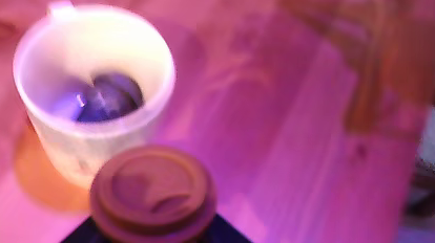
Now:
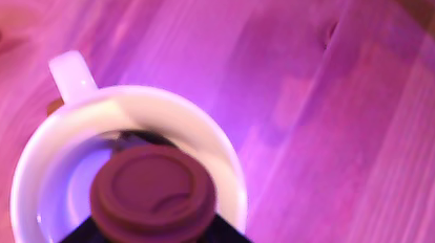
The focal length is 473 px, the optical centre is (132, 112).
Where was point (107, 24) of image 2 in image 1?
hidden
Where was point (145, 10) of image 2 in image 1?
hidden
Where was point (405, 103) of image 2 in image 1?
[310, 81]
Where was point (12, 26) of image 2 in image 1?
[24, 24]
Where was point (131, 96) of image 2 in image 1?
[99, 19]
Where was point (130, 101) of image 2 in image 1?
[99, 24]
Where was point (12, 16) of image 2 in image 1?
[25, 17]
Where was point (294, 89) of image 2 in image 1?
[227, 69]
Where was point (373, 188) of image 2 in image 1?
[287, 134]
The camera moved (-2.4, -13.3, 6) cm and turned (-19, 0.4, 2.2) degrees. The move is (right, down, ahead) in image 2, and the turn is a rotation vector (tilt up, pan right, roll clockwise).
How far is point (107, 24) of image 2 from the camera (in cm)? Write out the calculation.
In image 1: hidden, so can't triangulate
Depth: about 26.3 cm
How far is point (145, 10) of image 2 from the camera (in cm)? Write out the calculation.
In image 1: hidden, so can't triangulate
Depth: about 26.5 cm
